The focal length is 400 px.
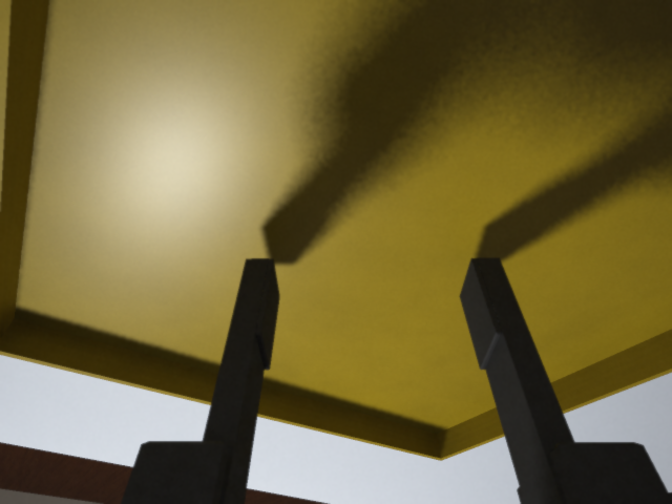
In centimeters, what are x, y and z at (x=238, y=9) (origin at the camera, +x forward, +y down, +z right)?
(8.8, -5.3, -2.1)

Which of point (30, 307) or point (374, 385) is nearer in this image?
point (30, 307)

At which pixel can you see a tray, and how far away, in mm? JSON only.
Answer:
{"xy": [338, 197], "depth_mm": 125}

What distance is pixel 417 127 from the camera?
108mm

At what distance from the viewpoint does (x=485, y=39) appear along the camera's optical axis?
0.092 meters

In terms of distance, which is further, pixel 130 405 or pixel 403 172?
pixel 130 405

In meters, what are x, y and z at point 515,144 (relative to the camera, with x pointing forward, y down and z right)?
(0.111, -0.030, 0.049)

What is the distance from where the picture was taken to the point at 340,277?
0.500 feet

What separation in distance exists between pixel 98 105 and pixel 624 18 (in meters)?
0.126

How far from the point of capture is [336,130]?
0.109 m

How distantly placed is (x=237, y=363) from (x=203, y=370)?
0.374 ft

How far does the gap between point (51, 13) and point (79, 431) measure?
0.913 feet

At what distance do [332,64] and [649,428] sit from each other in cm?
31.2

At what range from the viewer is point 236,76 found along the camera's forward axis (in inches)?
3.87

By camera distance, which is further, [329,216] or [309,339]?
[309,339]

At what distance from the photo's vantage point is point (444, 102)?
10.3 centimetres

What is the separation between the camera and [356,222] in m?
0.132

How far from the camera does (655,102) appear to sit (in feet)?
0.336
